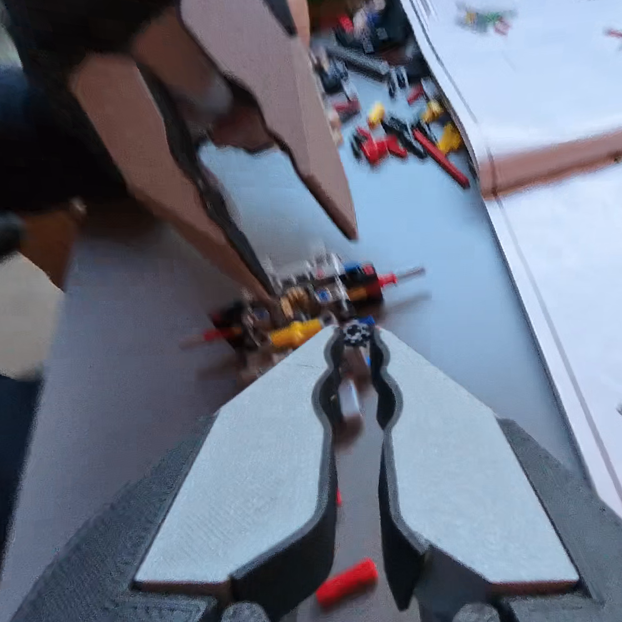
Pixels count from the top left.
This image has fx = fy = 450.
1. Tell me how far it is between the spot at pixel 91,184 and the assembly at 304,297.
approx. 244 mm
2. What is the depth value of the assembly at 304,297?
approx. 232 mm
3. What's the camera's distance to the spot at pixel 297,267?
approx. 272 mm
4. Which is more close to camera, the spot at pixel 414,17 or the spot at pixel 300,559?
the spot at pixel 300,559
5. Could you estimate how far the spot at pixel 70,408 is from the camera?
approx. 277 mm
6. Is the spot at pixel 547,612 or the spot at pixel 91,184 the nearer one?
the spot at pixel 547,612
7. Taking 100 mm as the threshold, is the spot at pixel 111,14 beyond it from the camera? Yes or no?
yes
